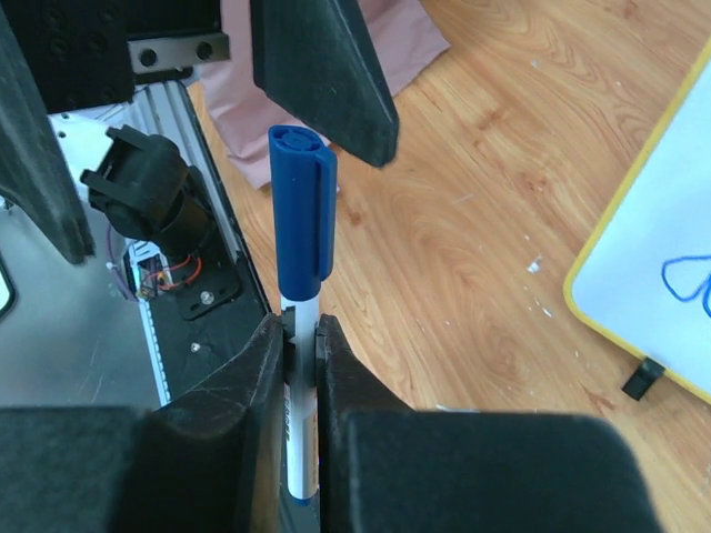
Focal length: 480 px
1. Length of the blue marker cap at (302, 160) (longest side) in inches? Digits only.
1.6
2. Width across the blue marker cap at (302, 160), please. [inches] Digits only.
0.5
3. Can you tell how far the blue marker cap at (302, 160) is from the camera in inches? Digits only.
3.8
